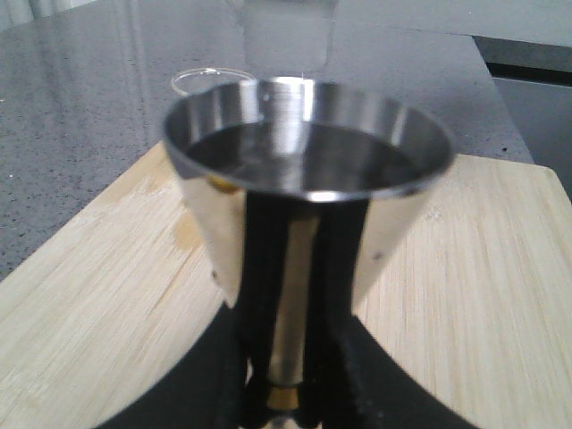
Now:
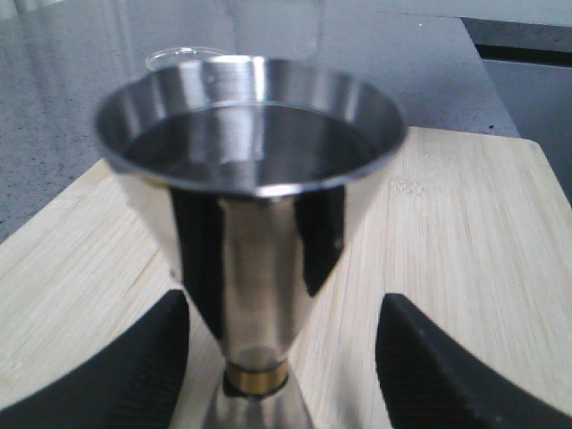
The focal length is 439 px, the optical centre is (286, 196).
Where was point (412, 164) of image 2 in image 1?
hidden
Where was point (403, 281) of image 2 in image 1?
[423, 310]
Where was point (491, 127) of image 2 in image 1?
[504, 150]
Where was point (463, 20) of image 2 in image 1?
[474, 38]
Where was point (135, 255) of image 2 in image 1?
[157, 275]
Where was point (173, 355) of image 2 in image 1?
on the gripper
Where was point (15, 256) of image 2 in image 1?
[39, 273]
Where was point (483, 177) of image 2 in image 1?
[500, 203]
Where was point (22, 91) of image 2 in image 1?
[39, 100]
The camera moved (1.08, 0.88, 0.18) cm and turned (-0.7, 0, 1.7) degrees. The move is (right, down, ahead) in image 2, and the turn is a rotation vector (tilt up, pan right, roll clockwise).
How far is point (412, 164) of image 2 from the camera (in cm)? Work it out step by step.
In image 1: hidden, so can't triangulate
Depth by eye ≈ 28.8 cm
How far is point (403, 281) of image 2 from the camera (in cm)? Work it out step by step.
In image 1: (423, 310)
Lens distortion: small
Without the rotation = (423, 310) rotated by (0.7, 0, -1.7) degrees = (426, 300)
Disparity in x = 426 − 403 = 23 px
Pixels from centre = 426 − 286 = 140 px
Depth = (focal length × move right − pixels from centre × move ahead) / disparity = (439 × 1.08 − 140 × 0.18) / 23 = (474.12 − 25.2) / 23 = 448.92 / 23 = 19.5 cm
